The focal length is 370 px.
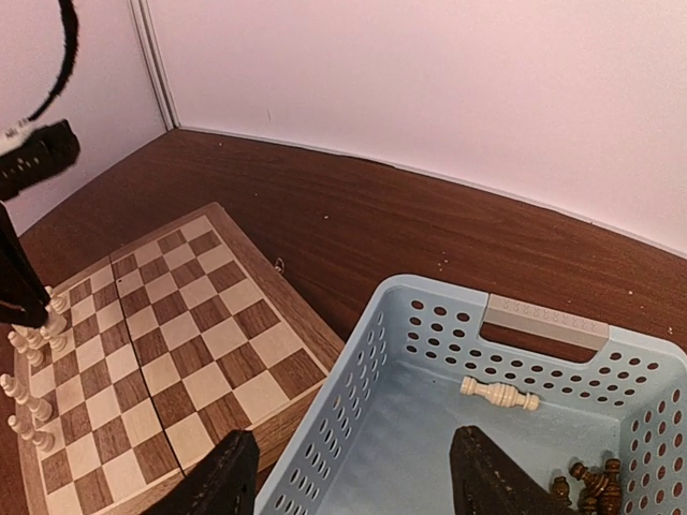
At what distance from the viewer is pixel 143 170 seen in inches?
22.04

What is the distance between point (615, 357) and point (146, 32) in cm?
88.6

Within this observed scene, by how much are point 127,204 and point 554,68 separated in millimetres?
597

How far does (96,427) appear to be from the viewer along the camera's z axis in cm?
20.6

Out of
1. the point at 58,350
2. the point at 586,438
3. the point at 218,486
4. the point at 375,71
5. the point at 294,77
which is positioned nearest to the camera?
the point at 218,486

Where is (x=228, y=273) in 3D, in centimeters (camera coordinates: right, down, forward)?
(-10.9, 1.7, 31.8)

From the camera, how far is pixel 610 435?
19.5 centimetres

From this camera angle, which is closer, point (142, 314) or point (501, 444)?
point (501, 444)

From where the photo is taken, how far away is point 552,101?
344 mm

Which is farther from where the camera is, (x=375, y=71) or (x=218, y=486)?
(x=375, y=71)

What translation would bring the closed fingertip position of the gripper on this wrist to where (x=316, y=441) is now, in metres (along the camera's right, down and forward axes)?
(-0.018, 0.037, 0.071)

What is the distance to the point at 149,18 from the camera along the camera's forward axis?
0.567 meters

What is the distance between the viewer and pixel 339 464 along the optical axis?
0.206 meters

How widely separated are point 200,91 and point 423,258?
568 millimetres

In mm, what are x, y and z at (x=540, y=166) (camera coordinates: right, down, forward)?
(238, -109, 401)

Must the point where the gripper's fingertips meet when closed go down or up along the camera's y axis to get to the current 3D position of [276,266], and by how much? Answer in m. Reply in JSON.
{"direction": "up", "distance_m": 0.044}

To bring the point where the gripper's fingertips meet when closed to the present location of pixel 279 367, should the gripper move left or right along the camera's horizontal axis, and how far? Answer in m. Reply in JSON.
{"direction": "left", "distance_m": 0.050}

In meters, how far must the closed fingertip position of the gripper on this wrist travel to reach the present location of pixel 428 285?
0.135

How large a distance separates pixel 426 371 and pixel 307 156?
0.375 metres

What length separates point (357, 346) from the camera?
0.190m

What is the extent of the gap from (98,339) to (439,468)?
29.6cm

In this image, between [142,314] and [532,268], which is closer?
[142,314]

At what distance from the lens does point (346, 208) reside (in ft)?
1.372

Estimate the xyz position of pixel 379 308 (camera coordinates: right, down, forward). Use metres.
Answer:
(0.018, 0.031, 0.211)

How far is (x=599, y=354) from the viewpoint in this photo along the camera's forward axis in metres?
0.180

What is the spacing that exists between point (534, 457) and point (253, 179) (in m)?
0.457

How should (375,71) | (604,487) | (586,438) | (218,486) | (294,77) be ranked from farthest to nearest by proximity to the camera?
(294,77), (375,71), (586,438), (604,487), (218,486)
